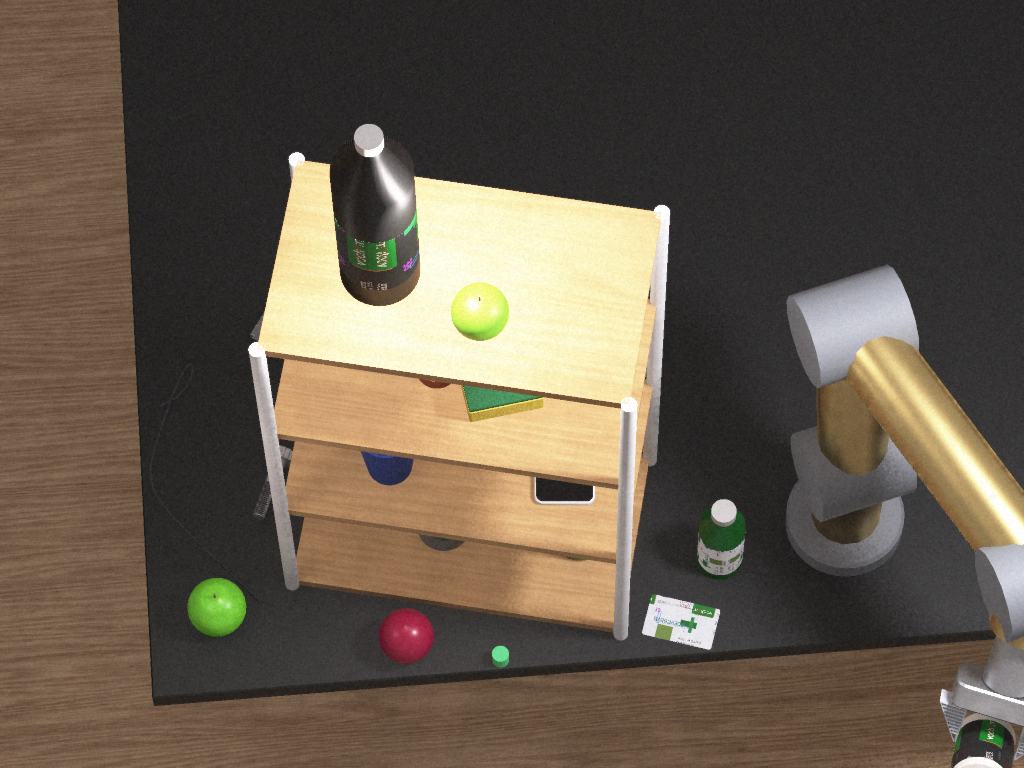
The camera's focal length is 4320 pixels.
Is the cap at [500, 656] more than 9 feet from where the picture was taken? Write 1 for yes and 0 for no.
1
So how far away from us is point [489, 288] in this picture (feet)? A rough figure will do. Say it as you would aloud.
fifteen feet
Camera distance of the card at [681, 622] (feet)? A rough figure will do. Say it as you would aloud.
seventeen feet
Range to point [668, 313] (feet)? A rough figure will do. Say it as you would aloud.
eighteen feet
